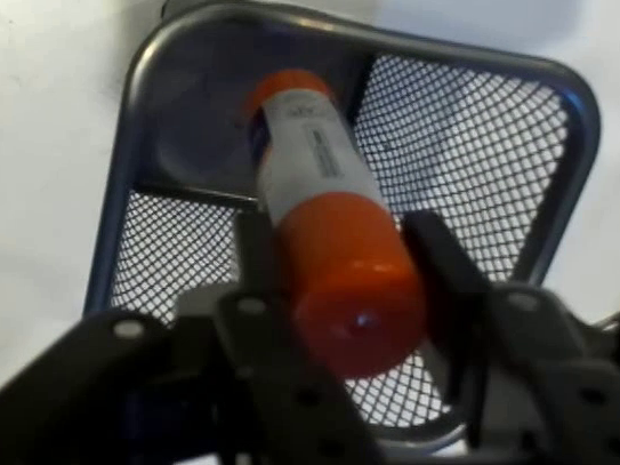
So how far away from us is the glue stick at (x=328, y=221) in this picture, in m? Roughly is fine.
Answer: 0.16 m, roughly.
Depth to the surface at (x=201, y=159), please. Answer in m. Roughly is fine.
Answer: Depth: 0.28 m.
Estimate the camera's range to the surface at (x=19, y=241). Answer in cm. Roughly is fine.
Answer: About 28 cm from the camera.
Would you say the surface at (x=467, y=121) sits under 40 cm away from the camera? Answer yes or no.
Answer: Yes
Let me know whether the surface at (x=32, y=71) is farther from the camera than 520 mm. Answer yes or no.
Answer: No
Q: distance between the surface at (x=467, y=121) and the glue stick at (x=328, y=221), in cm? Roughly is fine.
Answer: roughly 14 cm
